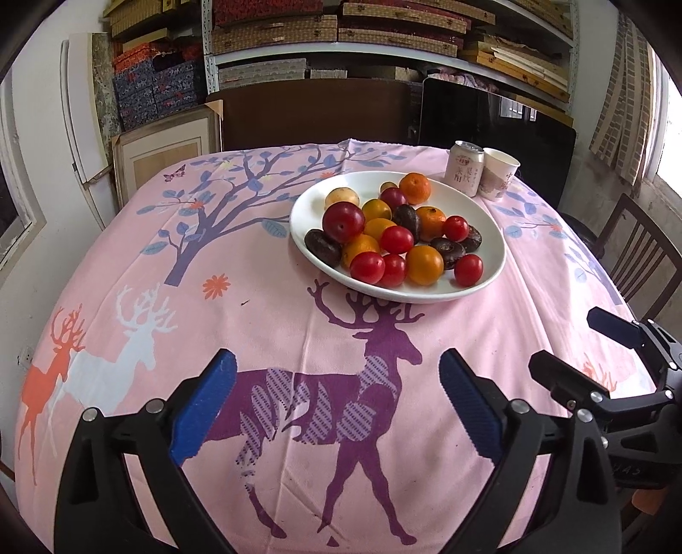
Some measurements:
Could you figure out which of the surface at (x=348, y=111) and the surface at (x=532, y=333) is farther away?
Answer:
The surface at (x=348, y=111).
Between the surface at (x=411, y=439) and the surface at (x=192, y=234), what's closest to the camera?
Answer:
The surface at (x=411, y=439).
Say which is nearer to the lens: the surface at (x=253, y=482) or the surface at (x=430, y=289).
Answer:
The surface at (x=253, y=482).
